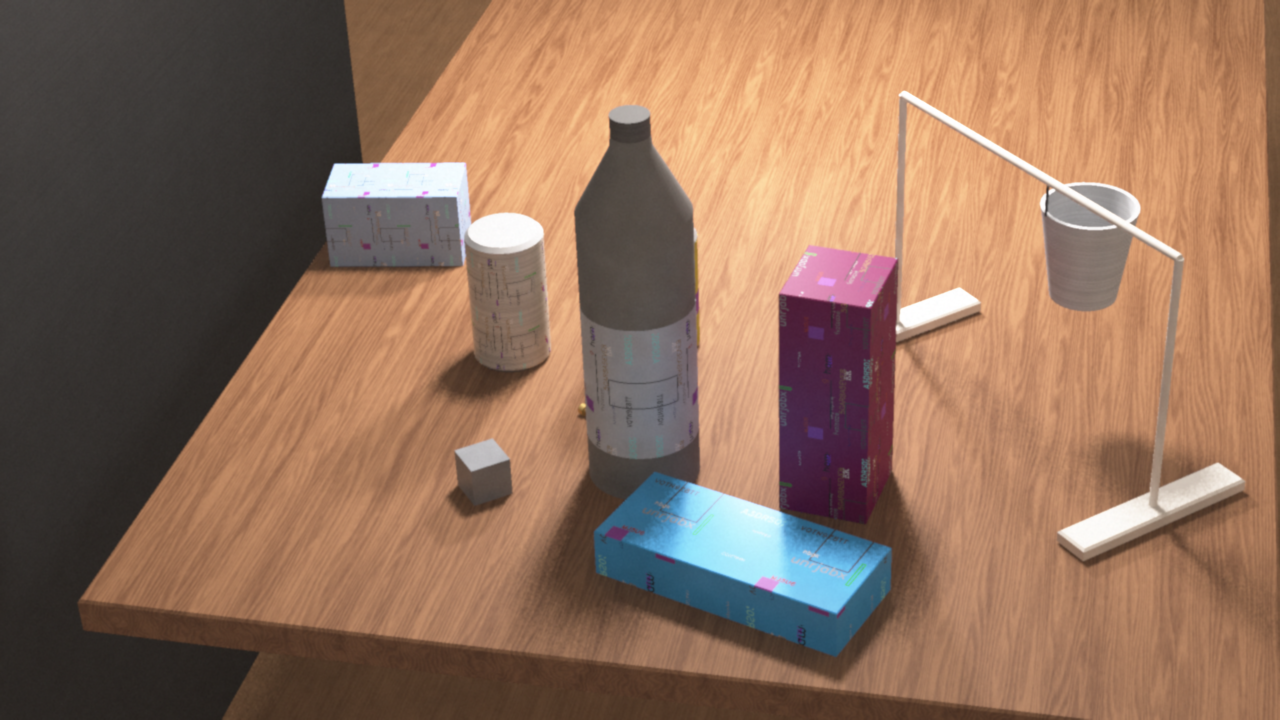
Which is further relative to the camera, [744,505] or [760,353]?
[760,353]

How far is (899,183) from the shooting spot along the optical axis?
1.84 m

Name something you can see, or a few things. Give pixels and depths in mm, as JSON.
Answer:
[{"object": "box", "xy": [396, 214], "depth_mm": 2022}]

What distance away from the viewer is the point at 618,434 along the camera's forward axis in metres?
1.70

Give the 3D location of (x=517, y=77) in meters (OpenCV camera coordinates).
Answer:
(-0.131, -0.302, 2.386)

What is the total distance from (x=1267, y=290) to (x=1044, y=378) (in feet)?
0.82

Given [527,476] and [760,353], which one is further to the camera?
[760,353]

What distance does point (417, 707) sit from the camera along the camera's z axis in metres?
2.73

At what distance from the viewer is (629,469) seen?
1.72 meters

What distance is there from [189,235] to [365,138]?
1569mm

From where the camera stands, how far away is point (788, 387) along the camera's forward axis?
165.2cm

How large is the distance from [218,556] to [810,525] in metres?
0.45

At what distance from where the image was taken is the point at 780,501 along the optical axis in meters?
1.71

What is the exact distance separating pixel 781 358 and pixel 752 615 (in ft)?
0.63

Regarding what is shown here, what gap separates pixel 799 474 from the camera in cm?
169.1

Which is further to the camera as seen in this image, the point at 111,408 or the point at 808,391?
the point at 111,408

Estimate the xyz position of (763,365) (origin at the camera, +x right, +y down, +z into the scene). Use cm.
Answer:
(10.5, 0.5, 188.8)

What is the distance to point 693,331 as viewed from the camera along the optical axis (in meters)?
1.68
